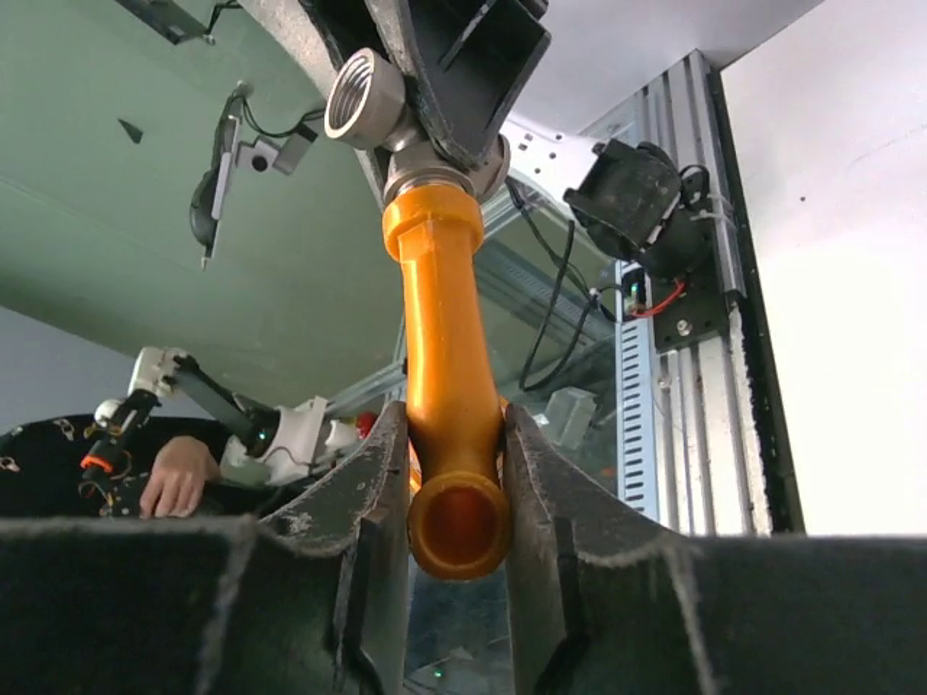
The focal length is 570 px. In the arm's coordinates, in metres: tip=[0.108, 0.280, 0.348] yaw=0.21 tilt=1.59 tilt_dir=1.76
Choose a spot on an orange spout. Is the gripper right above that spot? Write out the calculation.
Orange spout: pixel (452, 435)
Spot straight below the gripper: (920, 625)
Error right in the picture ≈ 0.016 m (as if seen from straight overhead; perspective puts the point's pixel left of the landing spot)
Error up in the picture ≈ -0.021 m (as if seen from straight overhead; perspective puts the point's pixel above the landing spot)
Picture right, in the arm's axes = (cos(yaw), sin(yaw)) = (cos(0.21), sin(0.21)) = (0.978, 0.208)
Picture up, in the arm's axes = (-sin(yaw), cos(yaw)) = (-0.208, 0.978)
Move = error right · picture right + error up · picture up = 0.016 · (0.978, 0.208) + (-0.021) · (-0.208, 0.978) = (0.020, -0.017) m
Target = tip + move = (0.108, 0.280) + (0.020, -0.017) = (0.128, 0.263) m
Distance to move = √(0.020² + (-0.017)²) = 0.026 m
Lined up (within 0.02 m)? 0.026 ≥ 0.02, so no
